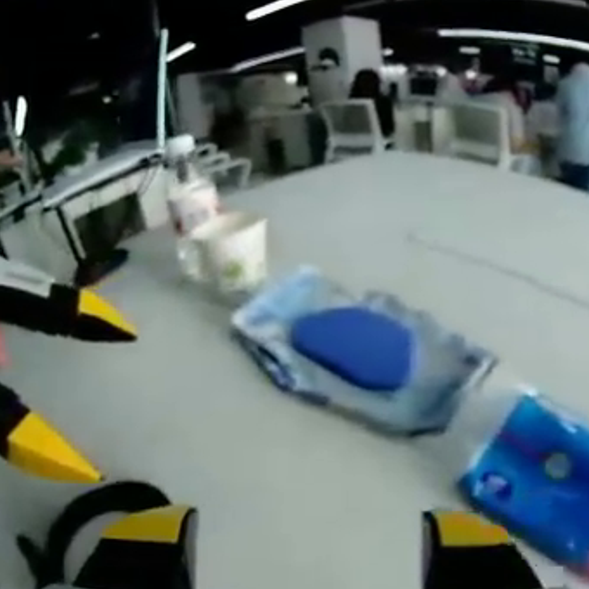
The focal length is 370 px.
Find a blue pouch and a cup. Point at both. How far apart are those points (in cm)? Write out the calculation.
Blue pouch: at (407, 387), depth ≈ 25.3 cm
Cup: at (229, 241), depth ≈ 32.6 cm
Gap across the image ≈ 19.1 cm
Depth gap = 32.6 - 25.3 = 7.3 cm
Straight-line distance = √(gap across the image² + depth gap²) = √(19.1² + 7.3²) = 20.4 cm
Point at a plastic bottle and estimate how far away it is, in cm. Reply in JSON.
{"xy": [191, 198], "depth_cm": 36.0}
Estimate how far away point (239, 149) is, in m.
4.056
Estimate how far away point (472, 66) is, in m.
2.262
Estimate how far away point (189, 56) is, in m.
3.319
